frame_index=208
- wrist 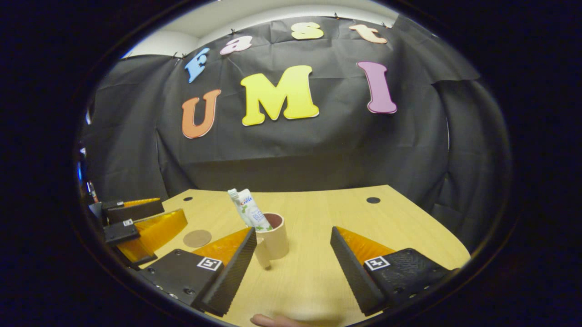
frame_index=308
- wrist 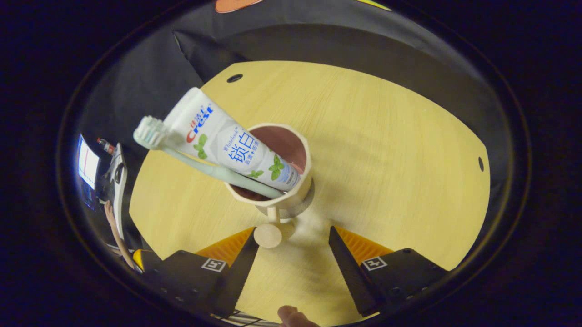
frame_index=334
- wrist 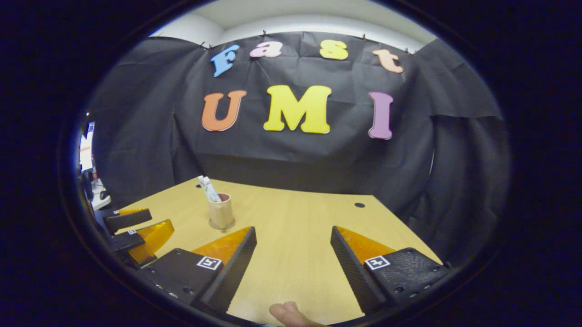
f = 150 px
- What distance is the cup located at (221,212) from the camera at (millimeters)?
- The distance between the lens and the cup located at (221,212) is 369 mm.
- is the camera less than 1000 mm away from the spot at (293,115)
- yes
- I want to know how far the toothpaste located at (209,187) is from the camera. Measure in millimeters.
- Along the camera's viewing axis, the toothpaste located at (209,187) is 360 mm out.
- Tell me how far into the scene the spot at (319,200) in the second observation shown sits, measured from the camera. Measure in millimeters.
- Measured from the camera, the spot at (319,200) in the second observation shown is 200 mm away.
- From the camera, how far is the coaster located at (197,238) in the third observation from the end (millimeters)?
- The coaster located at (197,238) in the third observation from the end has a depth from the camera of 298 mm.
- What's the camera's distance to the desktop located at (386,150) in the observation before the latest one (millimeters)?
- The depth of the desktop located at (386,150) in the observation before the latest one is 214 mm.
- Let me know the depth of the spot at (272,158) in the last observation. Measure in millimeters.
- The spot at (272,158) in the last observation sits 723 mm from the camera.
